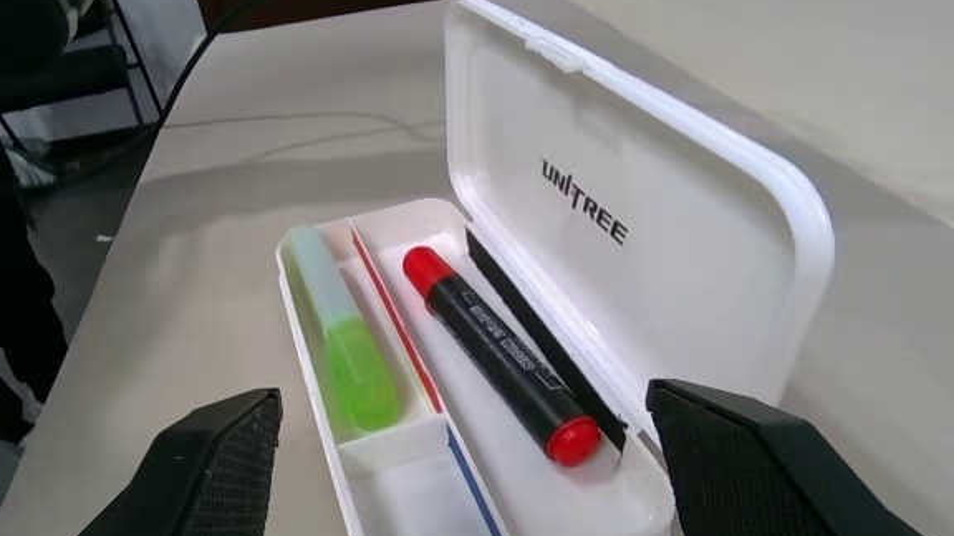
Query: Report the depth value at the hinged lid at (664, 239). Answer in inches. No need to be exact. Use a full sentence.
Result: From where the picture was taken, the hinged lid at (664, 239) is about 7 inches away.
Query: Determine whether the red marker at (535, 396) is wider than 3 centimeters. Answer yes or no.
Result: no
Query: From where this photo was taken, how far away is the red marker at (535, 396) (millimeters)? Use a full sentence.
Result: The distance from the camera to the red marker at (535, 396) is 206 millimeters.
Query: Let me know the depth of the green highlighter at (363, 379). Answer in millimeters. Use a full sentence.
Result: From where the picture was taken, the green highlighter at (363, 379) is about 216 millimeters away.
